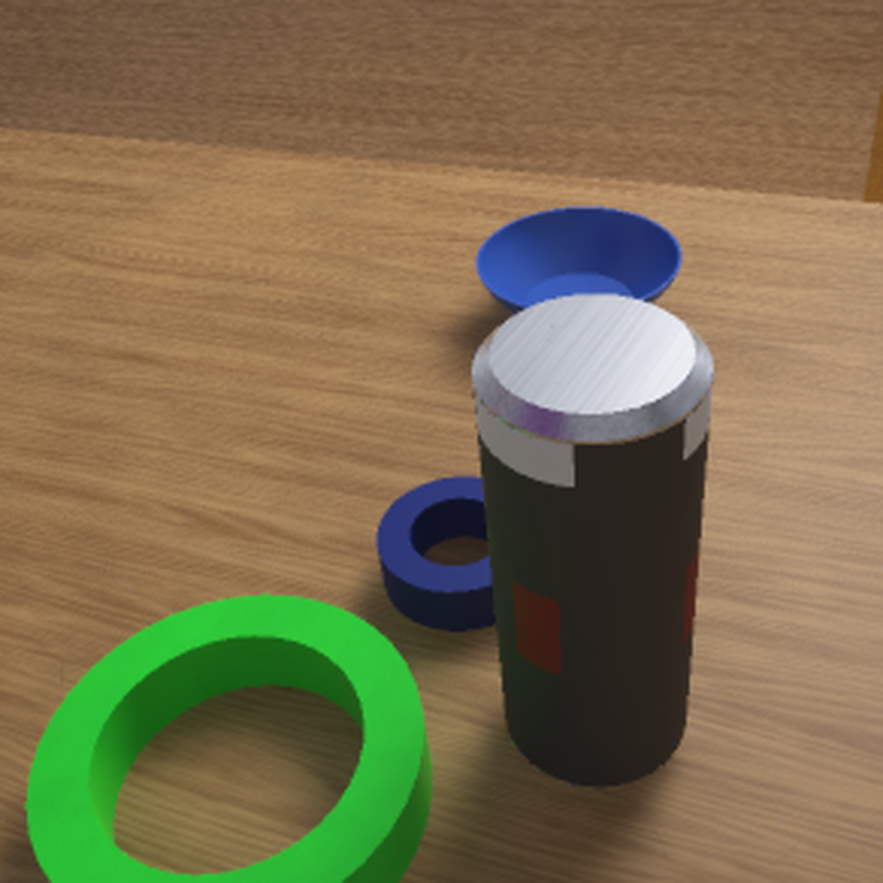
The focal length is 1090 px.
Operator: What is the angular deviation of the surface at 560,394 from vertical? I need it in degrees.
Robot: 89
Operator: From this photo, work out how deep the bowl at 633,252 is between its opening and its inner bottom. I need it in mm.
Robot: 23
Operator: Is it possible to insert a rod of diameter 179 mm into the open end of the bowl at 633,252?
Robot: no
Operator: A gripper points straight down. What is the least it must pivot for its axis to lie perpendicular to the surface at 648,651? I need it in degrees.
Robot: 90
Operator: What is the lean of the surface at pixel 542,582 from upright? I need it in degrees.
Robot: 0
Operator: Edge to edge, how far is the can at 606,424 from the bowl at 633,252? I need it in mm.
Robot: 146
